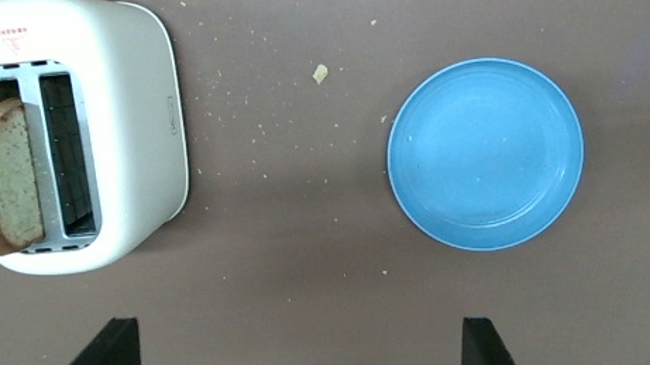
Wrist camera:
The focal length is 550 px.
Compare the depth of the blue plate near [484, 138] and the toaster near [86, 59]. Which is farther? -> The blue plate is the farther one.
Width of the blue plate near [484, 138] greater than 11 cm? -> yes
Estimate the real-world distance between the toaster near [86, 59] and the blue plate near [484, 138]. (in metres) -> Estimated: 0.380 m.
